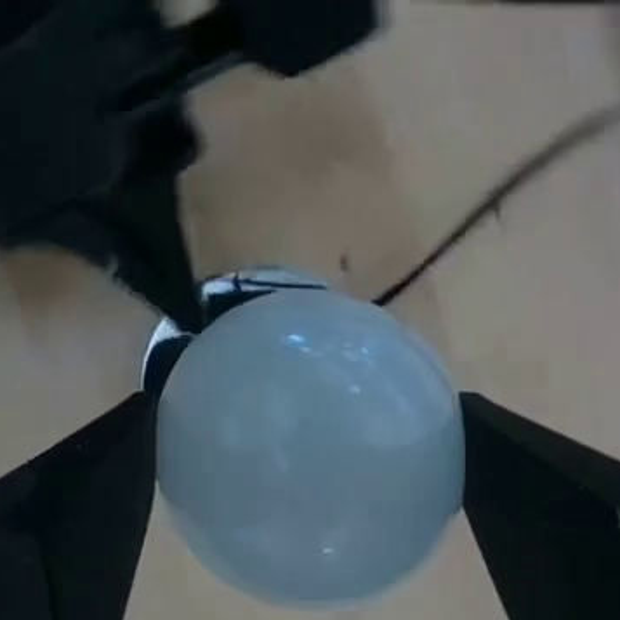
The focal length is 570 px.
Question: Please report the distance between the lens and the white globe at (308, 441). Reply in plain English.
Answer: 100 mm or so.

